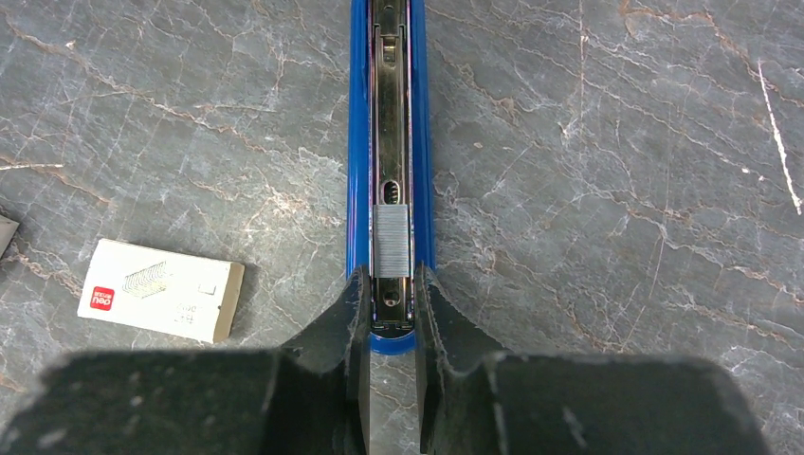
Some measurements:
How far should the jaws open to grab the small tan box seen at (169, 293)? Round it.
3 cm
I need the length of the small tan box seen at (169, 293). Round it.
6 cm
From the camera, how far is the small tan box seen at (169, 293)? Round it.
16 cm
